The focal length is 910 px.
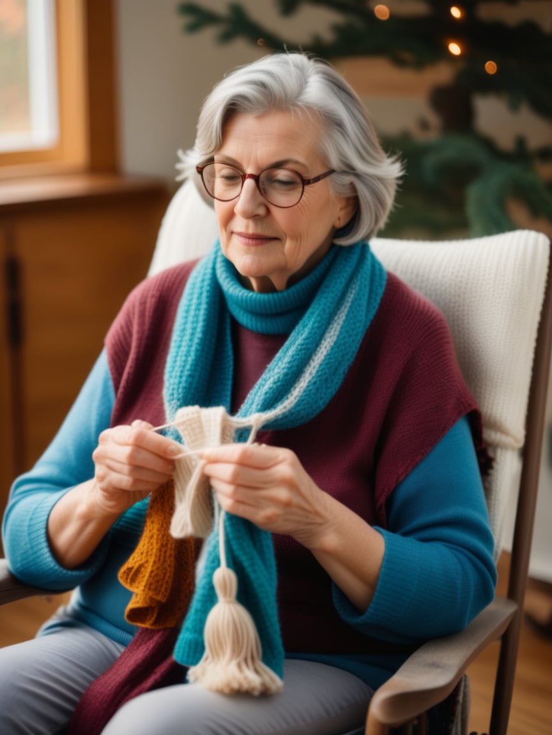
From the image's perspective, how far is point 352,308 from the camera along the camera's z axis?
1351mm

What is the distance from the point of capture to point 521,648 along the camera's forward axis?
235cm

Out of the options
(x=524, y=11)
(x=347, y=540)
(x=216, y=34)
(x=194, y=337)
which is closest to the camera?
(x=347, y=540)

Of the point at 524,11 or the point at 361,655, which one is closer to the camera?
the point at 361,655

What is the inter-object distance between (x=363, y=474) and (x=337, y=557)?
0.19m

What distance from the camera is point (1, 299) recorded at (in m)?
2.56

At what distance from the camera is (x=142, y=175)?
9.61 feet

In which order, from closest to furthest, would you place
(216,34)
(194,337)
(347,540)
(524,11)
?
(347,540)
(194,337)
(524,11)
(216,34)

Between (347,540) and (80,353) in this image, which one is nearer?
(347,540)

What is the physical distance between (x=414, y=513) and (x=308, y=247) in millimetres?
420

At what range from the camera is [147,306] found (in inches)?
58.9

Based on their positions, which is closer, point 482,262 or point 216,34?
point 482,262

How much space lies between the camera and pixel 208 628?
1097 mm

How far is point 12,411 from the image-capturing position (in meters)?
2.67

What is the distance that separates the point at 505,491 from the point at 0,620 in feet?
4.86

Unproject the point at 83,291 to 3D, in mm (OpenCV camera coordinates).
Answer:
(-589, -234, 2770)

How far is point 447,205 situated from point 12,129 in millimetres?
1395

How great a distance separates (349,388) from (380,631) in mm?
351

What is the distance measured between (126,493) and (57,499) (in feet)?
0.61

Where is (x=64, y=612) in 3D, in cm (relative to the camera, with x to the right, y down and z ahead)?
(-34, 40, 147)

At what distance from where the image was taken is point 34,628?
2.28m

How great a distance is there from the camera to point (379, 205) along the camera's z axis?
1.39 meters

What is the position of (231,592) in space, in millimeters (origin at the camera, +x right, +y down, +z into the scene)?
(-54, 273, 1096)
